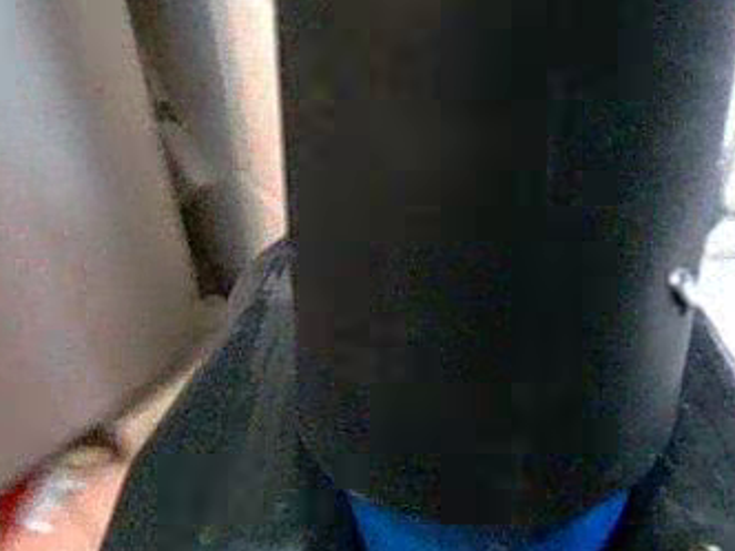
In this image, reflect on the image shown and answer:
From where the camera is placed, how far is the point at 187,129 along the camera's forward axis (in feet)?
3.060

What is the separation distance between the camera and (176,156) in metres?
0.921

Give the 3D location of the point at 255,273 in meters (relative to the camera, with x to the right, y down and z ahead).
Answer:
(-0.010, 0.000, 0.082)

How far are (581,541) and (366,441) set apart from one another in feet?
0.054

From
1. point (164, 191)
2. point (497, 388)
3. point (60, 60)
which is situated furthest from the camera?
point (164, 191)

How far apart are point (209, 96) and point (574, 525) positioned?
0.857m

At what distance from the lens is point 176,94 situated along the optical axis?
90.5cm

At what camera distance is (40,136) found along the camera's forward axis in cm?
71.1

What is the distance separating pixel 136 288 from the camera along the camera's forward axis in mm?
884

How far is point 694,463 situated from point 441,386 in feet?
0.068

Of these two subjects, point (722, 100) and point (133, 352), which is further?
point (133, 352)

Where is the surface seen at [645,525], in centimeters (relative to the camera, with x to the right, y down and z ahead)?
(1.9, 1.7, 6.2)

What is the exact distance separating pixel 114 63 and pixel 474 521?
28.61 inches

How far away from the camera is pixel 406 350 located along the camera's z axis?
5.6cm

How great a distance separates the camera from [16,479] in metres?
0.907

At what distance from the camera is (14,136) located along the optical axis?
69.5 cm

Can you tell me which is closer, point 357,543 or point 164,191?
point 357,543

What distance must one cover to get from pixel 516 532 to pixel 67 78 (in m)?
0.711

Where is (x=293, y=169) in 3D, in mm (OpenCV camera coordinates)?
(-5, -7, 58)

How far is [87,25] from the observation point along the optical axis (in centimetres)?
69.1

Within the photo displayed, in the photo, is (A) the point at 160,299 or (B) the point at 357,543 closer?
(B) the point at 357,543

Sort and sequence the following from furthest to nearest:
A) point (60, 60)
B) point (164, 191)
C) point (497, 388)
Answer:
1. point (164, 191)
2. point (60, 60)
3. point (497, 388)

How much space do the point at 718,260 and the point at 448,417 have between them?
3.866ft
